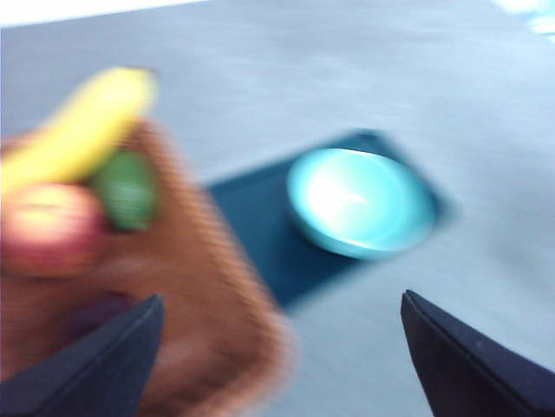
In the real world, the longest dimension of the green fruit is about 0.067 m.
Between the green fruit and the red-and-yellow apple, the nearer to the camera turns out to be the red-and-yellow apple.
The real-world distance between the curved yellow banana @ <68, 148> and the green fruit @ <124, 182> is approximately 0.051 m.
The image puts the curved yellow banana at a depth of 0.323 m.
